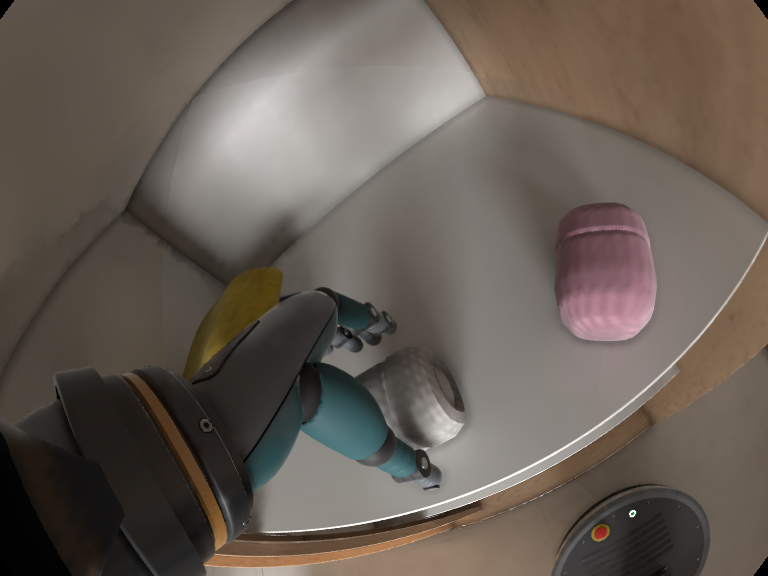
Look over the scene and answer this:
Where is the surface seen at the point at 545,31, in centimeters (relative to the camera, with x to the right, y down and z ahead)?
(18.5, -29.4, 18.8)

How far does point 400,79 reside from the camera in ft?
1.360

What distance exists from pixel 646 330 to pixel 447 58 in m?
0.532

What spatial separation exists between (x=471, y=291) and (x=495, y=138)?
0.259 meters

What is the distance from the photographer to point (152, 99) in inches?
8.59

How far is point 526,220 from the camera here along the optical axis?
0.242m

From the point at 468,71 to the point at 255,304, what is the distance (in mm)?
548

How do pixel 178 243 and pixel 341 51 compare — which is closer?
pixel 341 51

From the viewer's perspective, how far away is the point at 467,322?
0.227 m

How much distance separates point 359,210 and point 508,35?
0.374m

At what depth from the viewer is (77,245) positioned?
0.259 meters

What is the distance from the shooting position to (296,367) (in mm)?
90

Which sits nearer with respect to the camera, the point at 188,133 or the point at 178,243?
the point at 188,133

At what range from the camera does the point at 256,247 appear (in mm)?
576

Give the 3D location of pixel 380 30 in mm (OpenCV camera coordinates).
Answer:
(-6, -447, 346)

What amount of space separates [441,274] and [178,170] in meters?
0.531

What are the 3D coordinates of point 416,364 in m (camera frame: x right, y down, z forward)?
(0.020, 0.047, 0.169)

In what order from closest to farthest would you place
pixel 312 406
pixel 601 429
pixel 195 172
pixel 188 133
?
pixel 312 406 → pixel 601 429 → pixel 188 133 → pixel 195 172

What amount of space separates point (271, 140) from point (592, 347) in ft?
1.799

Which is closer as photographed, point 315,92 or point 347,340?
point 347,340

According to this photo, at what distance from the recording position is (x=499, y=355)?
19.3 centimetres

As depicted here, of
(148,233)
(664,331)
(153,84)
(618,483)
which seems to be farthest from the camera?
(618,483)

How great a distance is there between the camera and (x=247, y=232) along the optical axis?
1.797 feet
